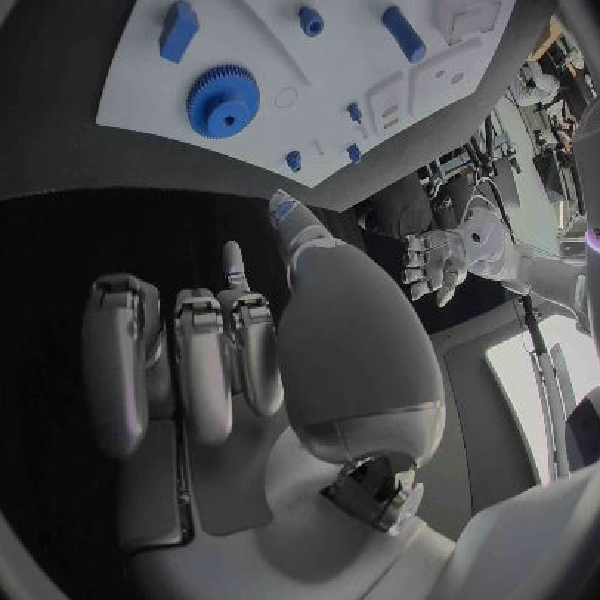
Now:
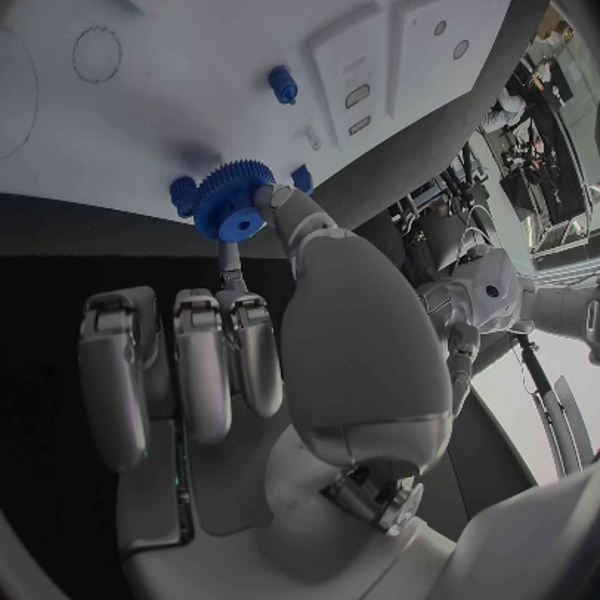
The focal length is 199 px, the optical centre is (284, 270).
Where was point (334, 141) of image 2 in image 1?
[375, 131]
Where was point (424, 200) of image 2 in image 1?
[453, 166]
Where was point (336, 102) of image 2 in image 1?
[378, 115]
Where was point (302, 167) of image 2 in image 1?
[354, 145]
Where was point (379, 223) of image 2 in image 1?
[407, 185]
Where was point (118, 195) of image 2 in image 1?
[263, 157]
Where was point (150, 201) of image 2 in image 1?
[275, 161]
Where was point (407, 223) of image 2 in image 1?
[434, 187]
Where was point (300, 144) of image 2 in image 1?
[356, 133]
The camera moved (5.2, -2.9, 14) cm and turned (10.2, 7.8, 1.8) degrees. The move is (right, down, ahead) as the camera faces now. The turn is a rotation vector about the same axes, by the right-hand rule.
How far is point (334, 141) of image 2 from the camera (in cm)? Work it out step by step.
In image 1: (375, 131)
Lens distortion: too large to triangulate
Estimated depth ~ 17.7 cm
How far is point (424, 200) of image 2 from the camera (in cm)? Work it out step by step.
In image 1: (453, 166)
Lens distortion: too large to triangulate
Estimated depth ~ 114.0 cm
